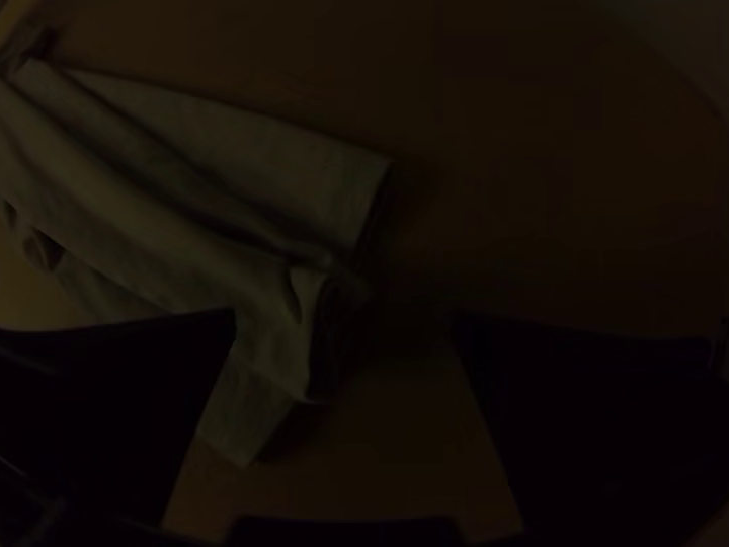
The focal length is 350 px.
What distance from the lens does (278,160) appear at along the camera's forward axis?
16.7cm

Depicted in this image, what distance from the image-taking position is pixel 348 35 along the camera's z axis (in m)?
0.182

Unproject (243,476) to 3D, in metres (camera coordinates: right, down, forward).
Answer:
(-0.066, 0.119, 0.166)

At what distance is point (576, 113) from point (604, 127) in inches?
0.93

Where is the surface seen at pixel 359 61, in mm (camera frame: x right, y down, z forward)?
(-1, -126, 180)

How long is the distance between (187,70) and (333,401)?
0.748 ft

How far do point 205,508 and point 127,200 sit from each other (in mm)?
191

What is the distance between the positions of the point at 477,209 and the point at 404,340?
3.01 inches

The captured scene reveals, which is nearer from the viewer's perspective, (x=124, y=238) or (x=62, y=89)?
(x=124, y=238)

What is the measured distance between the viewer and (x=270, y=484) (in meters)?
0.166

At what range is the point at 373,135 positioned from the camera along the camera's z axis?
17.6 cm

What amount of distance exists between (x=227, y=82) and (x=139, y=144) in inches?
2.73

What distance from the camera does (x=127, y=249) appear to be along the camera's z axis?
0.160 meters

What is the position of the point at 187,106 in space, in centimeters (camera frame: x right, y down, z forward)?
(-10.8, -9.9, 17.4)

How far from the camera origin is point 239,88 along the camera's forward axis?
182 mm

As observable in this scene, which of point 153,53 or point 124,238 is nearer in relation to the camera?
point 124,238

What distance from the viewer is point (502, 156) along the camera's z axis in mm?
173

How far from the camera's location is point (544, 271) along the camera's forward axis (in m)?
0.168

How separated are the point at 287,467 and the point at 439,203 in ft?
0.536

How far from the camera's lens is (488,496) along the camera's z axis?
16.1 centimetres
